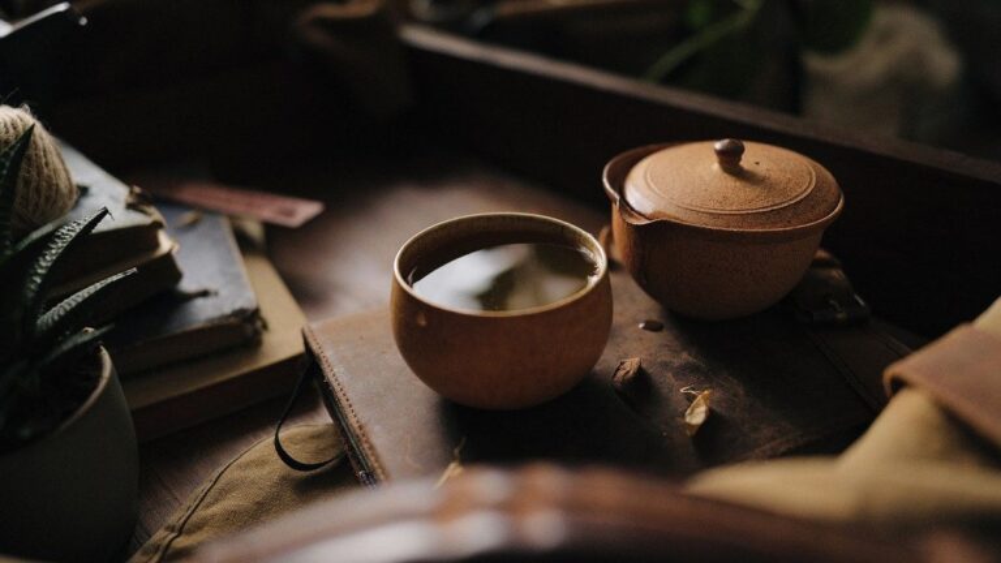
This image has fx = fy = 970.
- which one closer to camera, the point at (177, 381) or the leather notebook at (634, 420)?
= leather notebook at (634, 420)
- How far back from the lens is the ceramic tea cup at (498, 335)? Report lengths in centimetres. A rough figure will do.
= 33
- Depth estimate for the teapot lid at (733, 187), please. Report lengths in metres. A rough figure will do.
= 0.38
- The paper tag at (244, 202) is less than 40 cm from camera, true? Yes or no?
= No.
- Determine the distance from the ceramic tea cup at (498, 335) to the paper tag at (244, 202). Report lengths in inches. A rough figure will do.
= 11
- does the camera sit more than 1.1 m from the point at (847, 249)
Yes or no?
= No.
